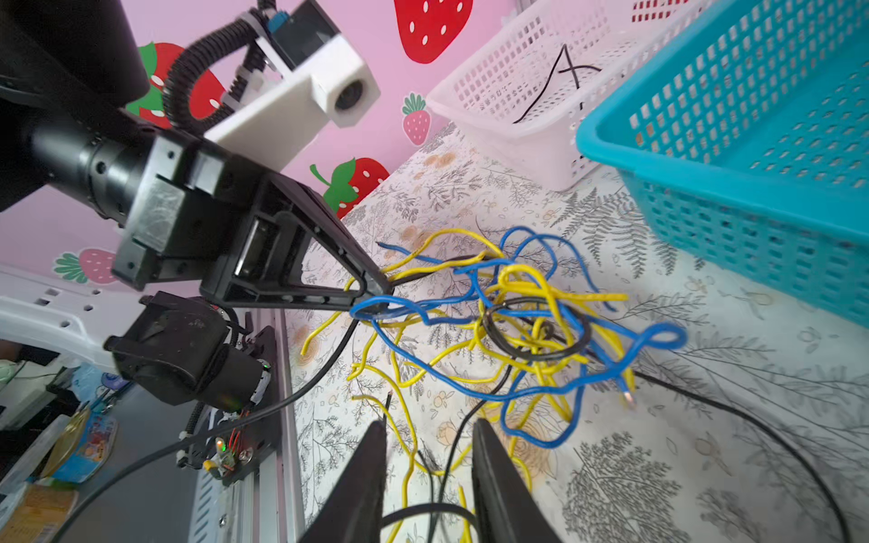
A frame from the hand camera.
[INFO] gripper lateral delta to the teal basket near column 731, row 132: right by 24.7 centimeters
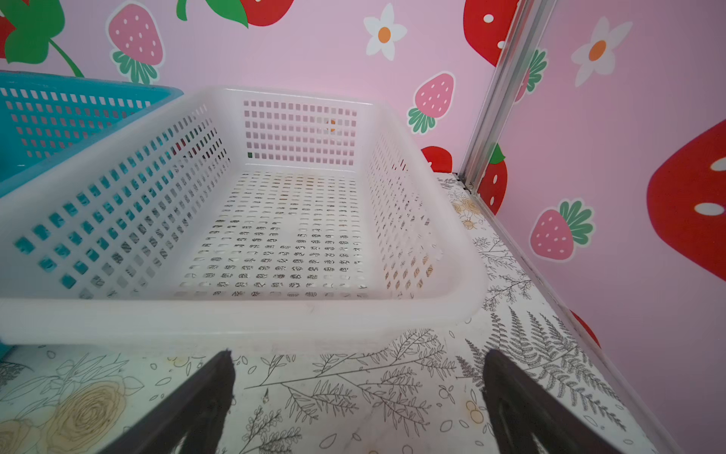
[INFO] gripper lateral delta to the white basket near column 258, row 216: left by 11.8 centimeters
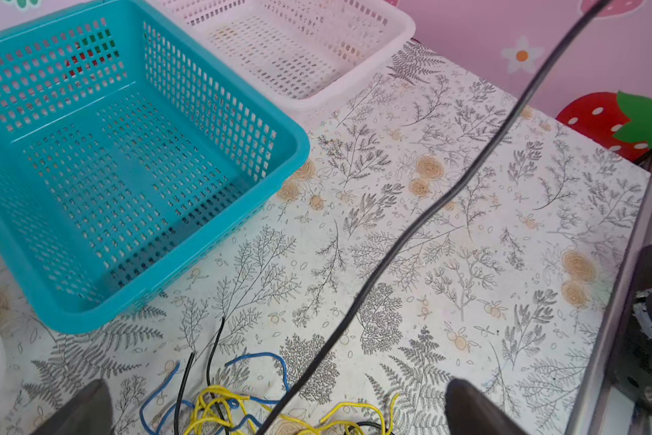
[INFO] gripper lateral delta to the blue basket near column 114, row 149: left by 21.1 centimeters
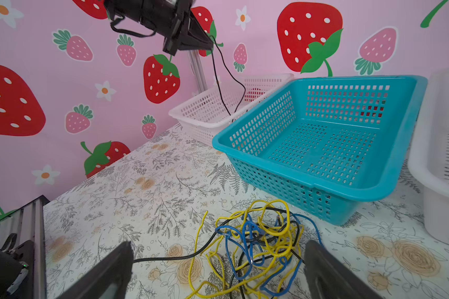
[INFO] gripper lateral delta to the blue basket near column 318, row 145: right by 23.4 centimeters
